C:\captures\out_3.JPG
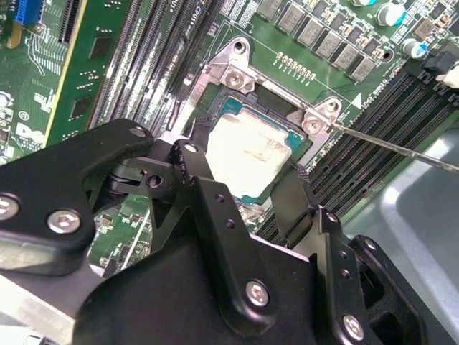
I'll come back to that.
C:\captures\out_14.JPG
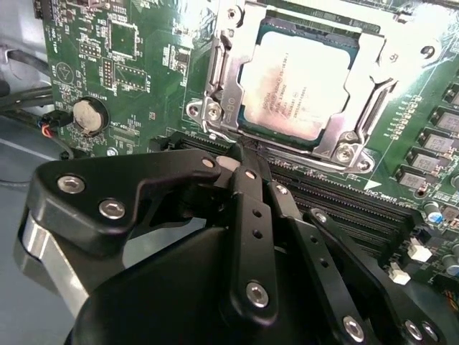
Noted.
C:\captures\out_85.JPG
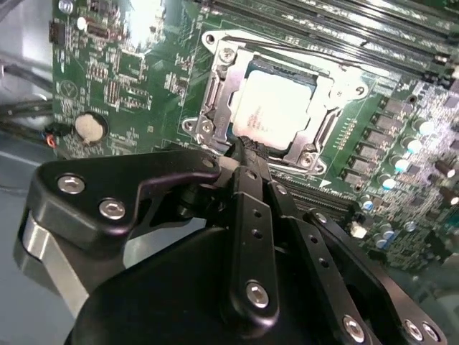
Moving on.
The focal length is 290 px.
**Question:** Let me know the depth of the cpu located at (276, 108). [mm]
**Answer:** 173 mm.

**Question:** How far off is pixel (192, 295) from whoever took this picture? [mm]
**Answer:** 63 mm.

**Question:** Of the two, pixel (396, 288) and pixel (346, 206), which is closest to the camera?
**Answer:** Pixel (396, 288).

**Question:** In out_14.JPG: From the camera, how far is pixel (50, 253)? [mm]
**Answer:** 67 mm.

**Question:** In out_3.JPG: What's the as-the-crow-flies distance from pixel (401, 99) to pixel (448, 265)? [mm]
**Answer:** 81 mm.

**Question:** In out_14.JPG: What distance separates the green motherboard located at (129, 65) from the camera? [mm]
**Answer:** 155 mm.

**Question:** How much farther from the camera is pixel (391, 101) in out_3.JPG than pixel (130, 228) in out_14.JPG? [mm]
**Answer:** 74 mm.

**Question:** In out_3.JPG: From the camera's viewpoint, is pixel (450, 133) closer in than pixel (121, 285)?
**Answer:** No.

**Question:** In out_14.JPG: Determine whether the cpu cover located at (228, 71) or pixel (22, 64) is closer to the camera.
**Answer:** The cpu cover located at (228, 71).

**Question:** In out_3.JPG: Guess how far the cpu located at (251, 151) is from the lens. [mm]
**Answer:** 152 mm.

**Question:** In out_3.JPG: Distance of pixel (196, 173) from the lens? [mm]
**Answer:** 99 mm.

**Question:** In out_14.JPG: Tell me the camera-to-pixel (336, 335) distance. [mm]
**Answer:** 62 mm.

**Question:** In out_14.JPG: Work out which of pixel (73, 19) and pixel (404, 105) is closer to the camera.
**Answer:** Pixel (404, 105).

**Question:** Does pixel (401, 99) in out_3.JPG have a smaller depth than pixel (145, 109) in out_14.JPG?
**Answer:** Yes.

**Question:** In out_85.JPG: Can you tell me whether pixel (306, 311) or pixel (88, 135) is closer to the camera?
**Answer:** Pixel (306, 311).

